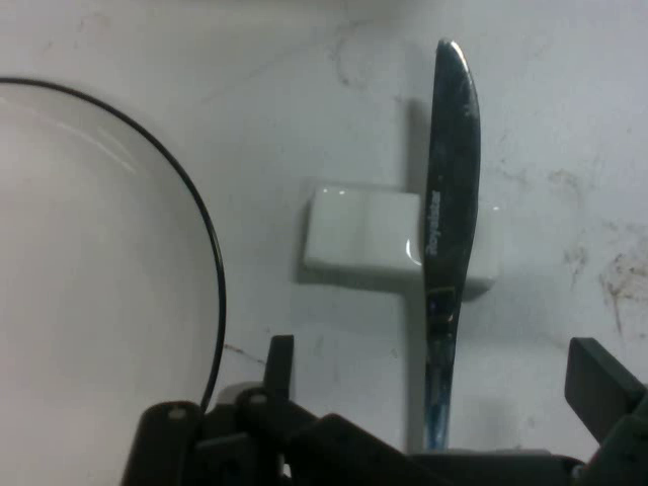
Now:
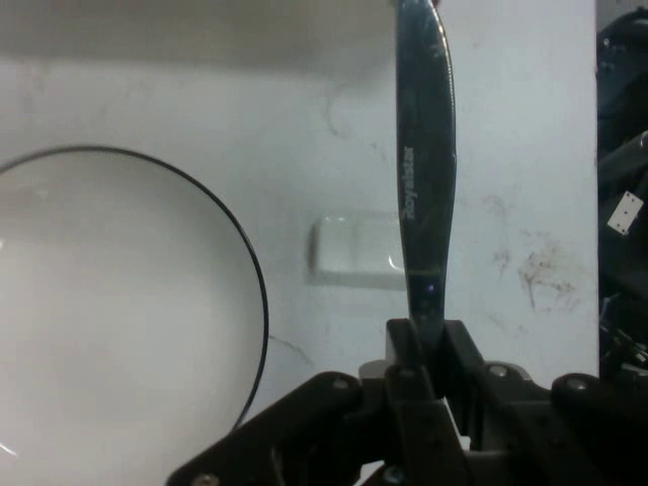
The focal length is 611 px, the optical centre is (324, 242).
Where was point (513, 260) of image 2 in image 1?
[591, 263]
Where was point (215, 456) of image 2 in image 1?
on the gripper
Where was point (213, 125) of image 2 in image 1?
[187, 67]
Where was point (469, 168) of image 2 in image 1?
[530, 133]
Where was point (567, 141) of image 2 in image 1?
out of view
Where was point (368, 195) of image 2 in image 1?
[386, 165]
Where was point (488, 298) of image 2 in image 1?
[552, 314]
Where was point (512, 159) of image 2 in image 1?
[593, 123]
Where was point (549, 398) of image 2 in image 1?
on the gripper
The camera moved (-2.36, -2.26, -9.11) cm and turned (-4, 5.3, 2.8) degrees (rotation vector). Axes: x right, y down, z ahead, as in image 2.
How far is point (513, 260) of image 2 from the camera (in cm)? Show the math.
In image 1: (591, 263)
Lens distortion: small
With the camera's turn undone = (591, 263) rotated by (4, -5.3, -2.8) degrees = (526, 209)
Shift in y = 209 - 260 = -51 px
Pixels from centre = 209 - 242 = -33 px
Depth = (focal length * move down - pixels from centre * move ahead) / shift = (611 * (-2.26) - (-33) * (-9.11)) / (-51) = (-1380.86 - 300.63) / (-51) = -1681.49 / (-51) = 33.0 cm
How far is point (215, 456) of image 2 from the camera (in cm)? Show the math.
In image 1: it moves with the camera, so can't triangulate
Depth by eye ~ 10.6 cm
